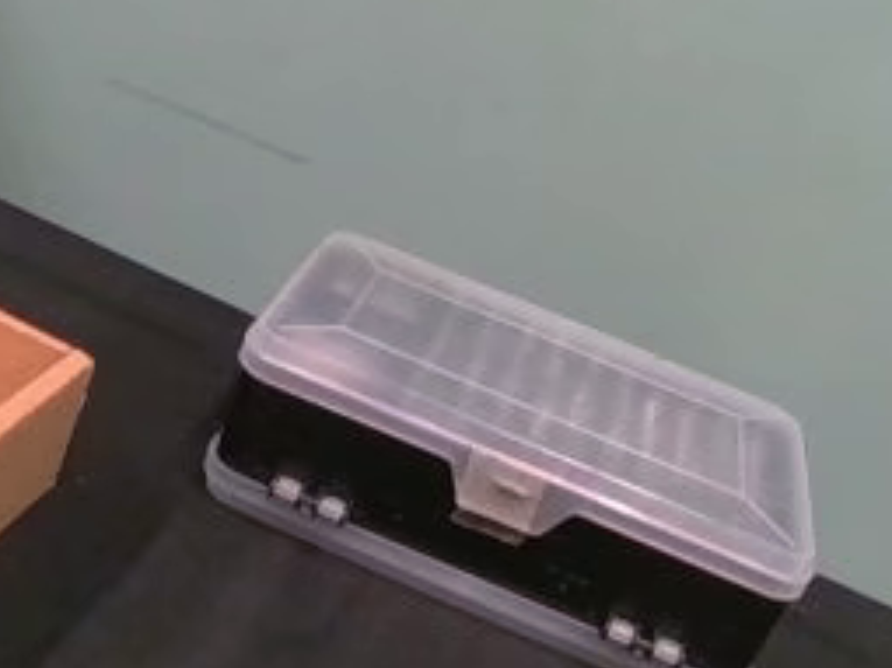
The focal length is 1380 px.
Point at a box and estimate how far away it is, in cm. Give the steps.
Pixel: (585, 494)
Opposite edges: (242, 348), (805, 586)
Apparent size = sqrt((805 - 242)^2 + (586 - 348)^2) = 611 px
Physical size: about 15.2 cm
Depth = focal length * physical size / apparent size = 1380 * 15.2 / 611 = 34.3 cm
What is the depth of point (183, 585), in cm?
33.8
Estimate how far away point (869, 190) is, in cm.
63.8
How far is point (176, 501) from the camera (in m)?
0.367
